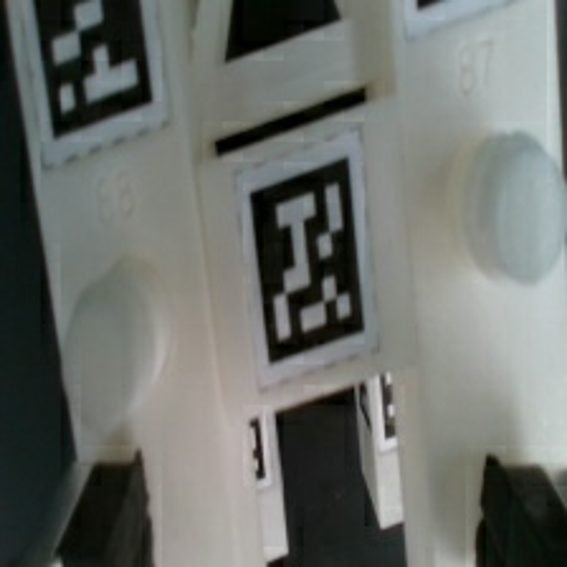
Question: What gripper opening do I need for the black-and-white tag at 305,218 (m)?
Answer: Around 0.025m, I'd say.

